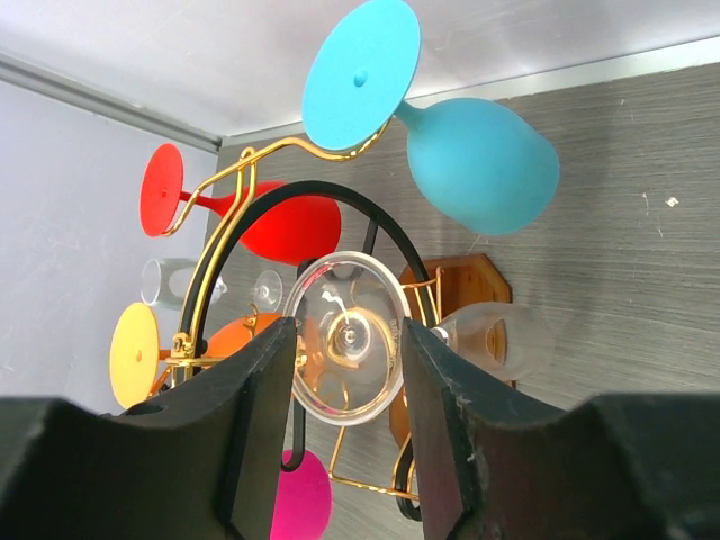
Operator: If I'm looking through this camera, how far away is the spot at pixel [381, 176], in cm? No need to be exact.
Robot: About 54cm
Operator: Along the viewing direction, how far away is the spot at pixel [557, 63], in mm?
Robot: About 409mm
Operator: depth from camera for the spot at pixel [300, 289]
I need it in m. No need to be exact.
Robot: About 0.20m
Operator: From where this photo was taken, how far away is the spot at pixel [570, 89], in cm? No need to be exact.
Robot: About 40cm
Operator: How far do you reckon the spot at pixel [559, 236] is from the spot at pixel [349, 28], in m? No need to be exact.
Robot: About 0.27m
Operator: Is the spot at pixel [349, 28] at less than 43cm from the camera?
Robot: Yes
